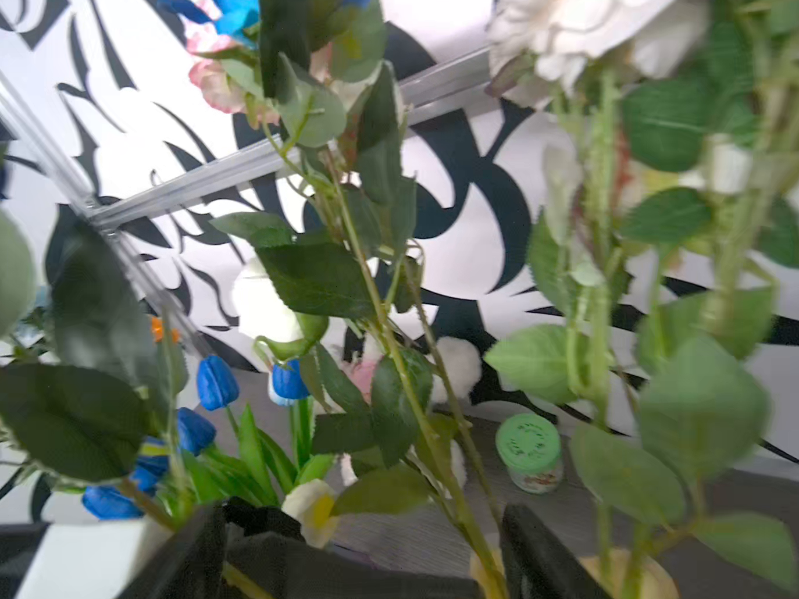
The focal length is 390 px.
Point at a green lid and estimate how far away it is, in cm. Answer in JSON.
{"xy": [530, 452], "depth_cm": 43.2}
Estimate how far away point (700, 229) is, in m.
0.137
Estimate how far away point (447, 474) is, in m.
0.204
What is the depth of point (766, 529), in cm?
16.4
